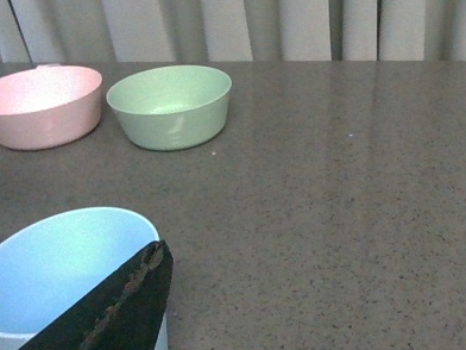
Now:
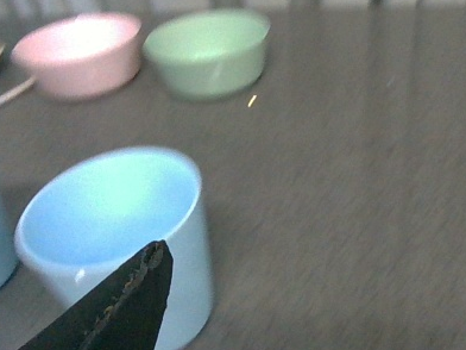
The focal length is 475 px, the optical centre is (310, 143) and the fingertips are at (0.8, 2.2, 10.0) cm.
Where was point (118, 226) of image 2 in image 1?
[70, 285]
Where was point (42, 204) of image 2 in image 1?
out of view
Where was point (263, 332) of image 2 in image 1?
out of view
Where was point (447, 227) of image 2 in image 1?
[404, 282]
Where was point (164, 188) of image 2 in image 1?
[120, 246]
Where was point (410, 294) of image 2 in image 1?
out of view
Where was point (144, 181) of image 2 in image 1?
[99, 238]
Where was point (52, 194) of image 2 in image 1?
[4, 252]
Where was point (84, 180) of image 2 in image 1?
[37, 236]
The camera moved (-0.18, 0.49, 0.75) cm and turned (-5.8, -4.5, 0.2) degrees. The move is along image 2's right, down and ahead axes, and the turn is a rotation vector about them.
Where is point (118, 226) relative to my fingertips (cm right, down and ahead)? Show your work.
Match in image 1: (70, 285)
Lens distortion: small
Corrected for the turn = (70, 285) rotated by (5.8, 4.5, -0.2) degrees = (121, 231)
Shift in y = 231 - 226 = 5 px, too small to triangulate
Estimated depth ≈ 25.0 cm
Right of the camera = (x - centre x) * depth / focal length = (118 - 310) * 25.0 / 475 = -10.1 cm
Down from the camera = (y - centre y) * depth / focal length = (226 - 143) * 25.0 / 475 = 4.4 cm
From the fingertips = (right, down, depth) - fingertips = (-10.1, 4.4, 25.0) - (0.8, 2.2, 10.0) = (-10.9, 2.2, 15.0) cm
Between the fingers? no
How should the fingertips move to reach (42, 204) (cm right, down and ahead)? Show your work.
Match in image 1: out of view, so can't triangulate
Estimated depth ≈ 22.8 cm
Right of the camera = (x - centre x) * depth / focal length = (42 - 310) * 22.8 / 475 = -12.9 cm
Down from the camera = (y - centre y) * depth / focal length = (204 - 143) * 22.8 / 475 = 2.9 cm
From the fingertips = (right, down, depth) - fingertips = (-12.9, 2.9, 22.8) - (0.8, 2.2, 10.0) = (-13.7, 0.7, 12.8) cm
Between the fingers? no
